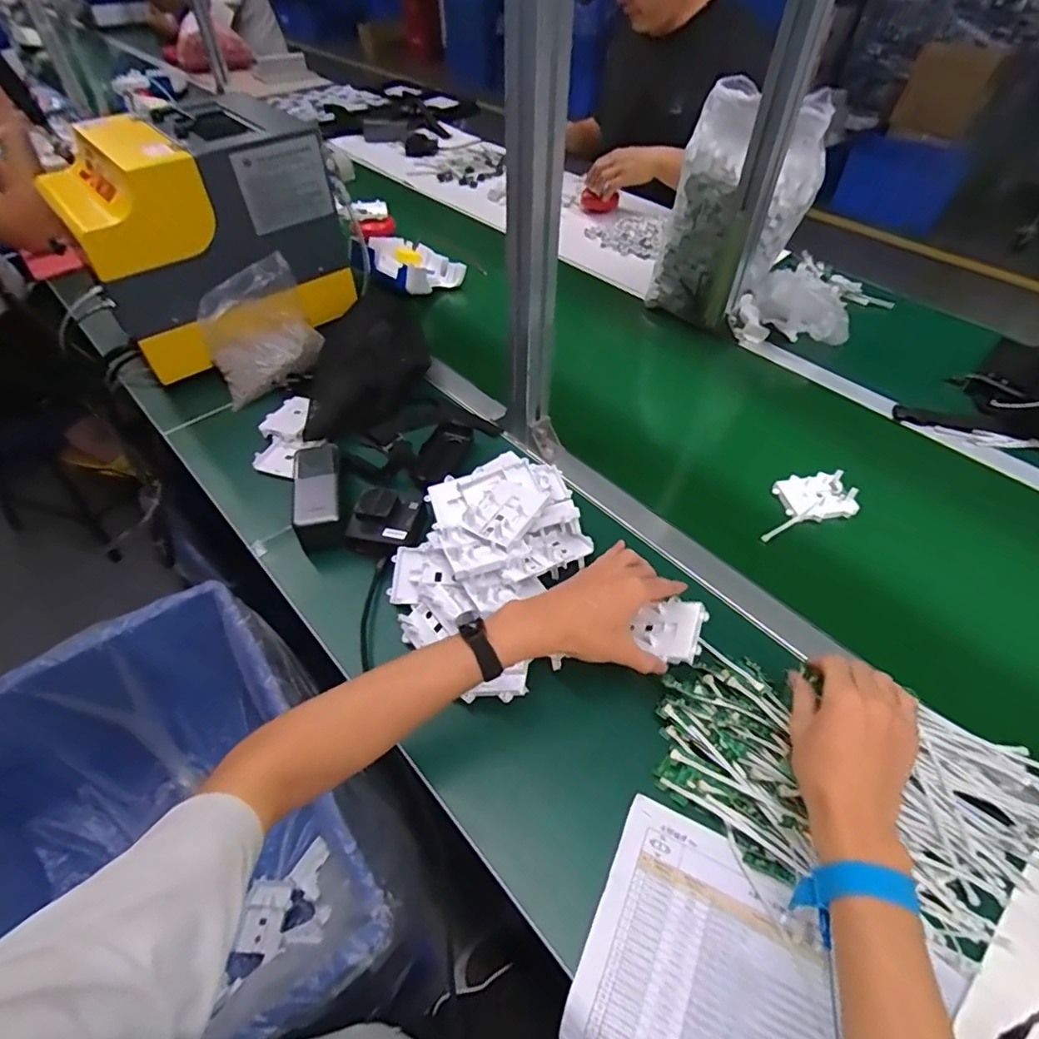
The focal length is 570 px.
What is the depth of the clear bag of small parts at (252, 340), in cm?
85.2
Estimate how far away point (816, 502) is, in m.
0.697
